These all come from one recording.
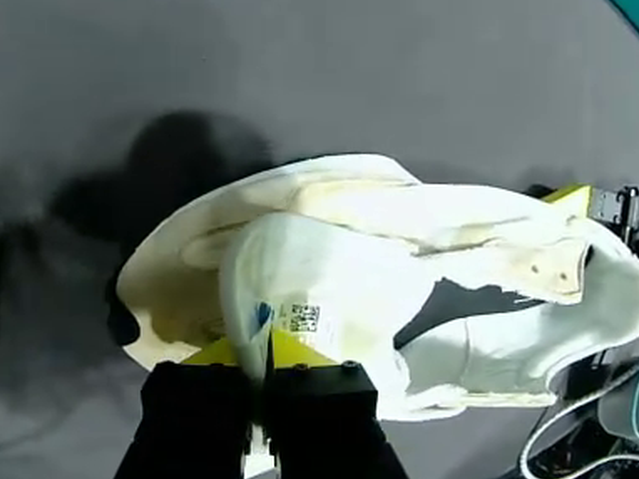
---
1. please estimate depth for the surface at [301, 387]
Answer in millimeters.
81
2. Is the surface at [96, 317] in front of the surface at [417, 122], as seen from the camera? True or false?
true
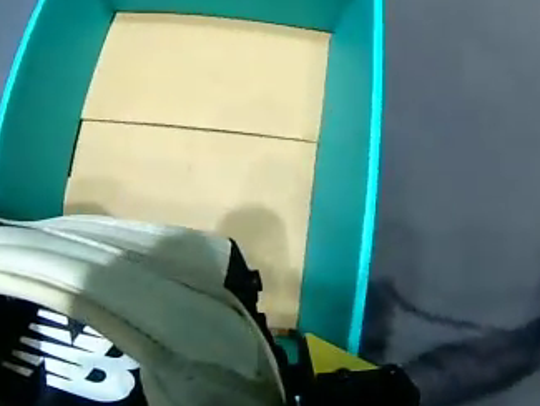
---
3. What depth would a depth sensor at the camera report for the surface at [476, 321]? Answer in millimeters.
392
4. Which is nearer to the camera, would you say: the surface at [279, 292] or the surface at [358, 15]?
surface at [358, 15]
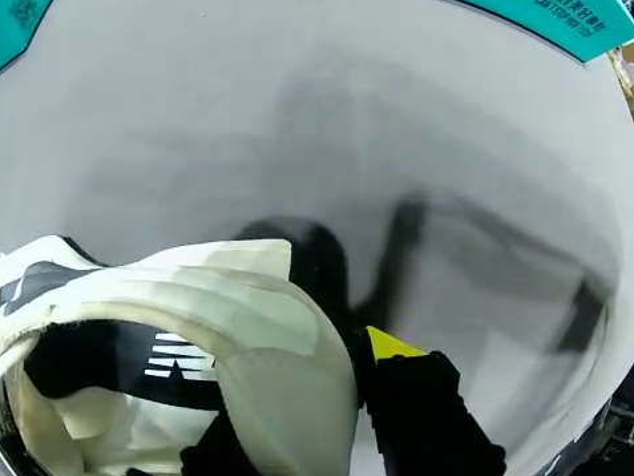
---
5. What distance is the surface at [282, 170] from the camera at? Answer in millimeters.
159
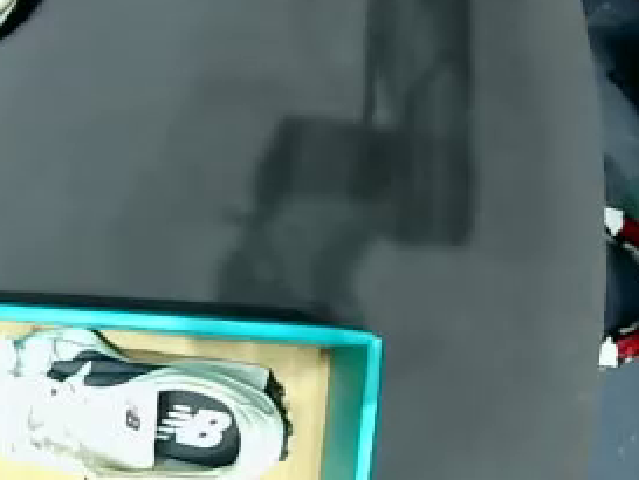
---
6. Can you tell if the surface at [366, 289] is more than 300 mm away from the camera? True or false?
true
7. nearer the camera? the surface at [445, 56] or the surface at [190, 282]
surface at [190, 282]
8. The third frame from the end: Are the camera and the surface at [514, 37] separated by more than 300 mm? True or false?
true
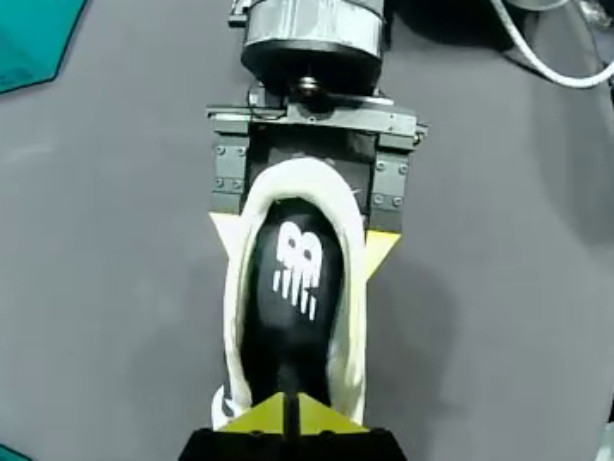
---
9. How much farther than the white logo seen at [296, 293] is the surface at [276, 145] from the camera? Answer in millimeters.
54
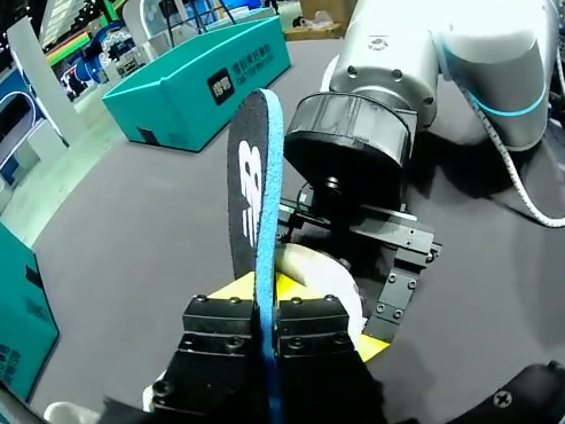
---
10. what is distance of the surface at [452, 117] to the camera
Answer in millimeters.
304
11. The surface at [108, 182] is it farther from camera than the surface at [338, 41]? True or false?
false
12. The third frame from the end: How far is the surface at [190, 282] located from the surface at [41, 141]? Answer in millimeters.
204
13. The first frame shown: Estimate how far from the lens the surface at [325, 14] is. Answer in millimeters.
155
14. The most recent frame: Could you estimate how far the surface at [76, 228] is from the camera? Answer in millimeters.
354
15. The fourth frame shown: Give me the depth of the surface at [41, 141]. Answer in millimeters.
413
